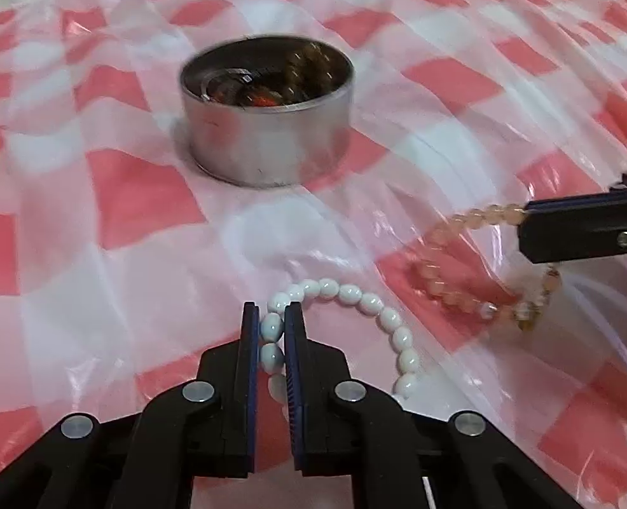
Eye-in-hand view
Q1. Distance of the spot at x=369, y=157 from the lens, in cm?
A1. 21.3 centimetres

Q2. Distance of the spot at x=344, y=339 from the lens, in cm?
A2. 15.1 centimetres

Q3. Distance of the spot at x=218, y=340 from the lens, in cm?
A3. 14.4 centimetres

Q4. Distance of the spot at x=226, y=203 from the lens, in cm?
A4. 18.5 centimetres

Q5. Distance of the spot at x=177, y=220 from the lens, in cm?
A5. 17.0 centimetres

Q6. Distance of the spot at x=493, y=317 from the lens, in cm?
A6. 16.0 centimetres

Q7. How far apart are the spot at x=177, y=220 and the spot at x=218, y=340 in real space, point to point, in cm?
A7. 6.0 centimetres

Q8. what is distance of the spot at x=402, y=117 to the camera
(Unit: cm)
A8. 22.4 centimetres

